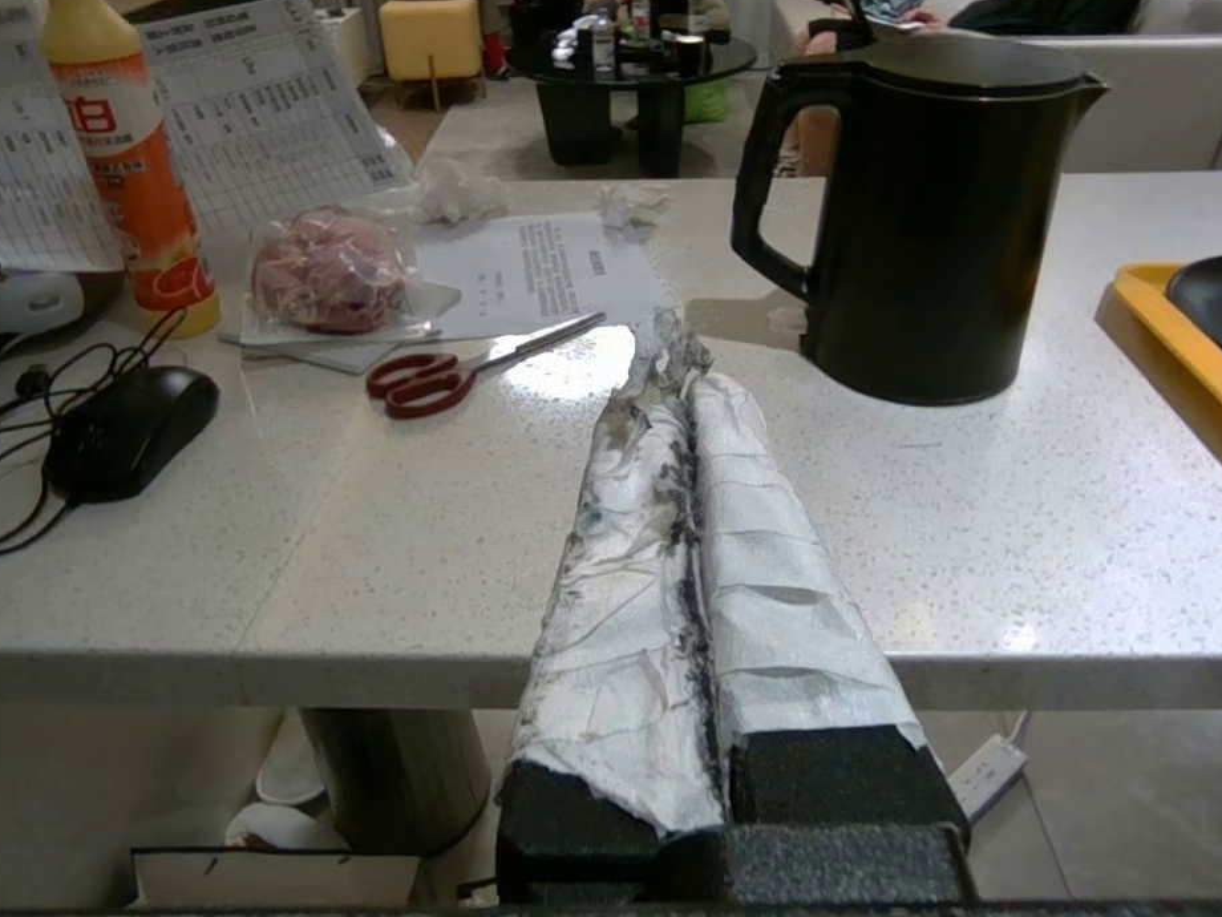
Estimate the kettle at x=923, y=218's real width, not how big it looks in the image. Use centimeters. Format: JSON Answer: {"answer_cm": 18.0}
From the camera, how far is the kettle at x=923, y=218? Use centimeters. Format: JSON Answer: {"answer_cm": 47.5}
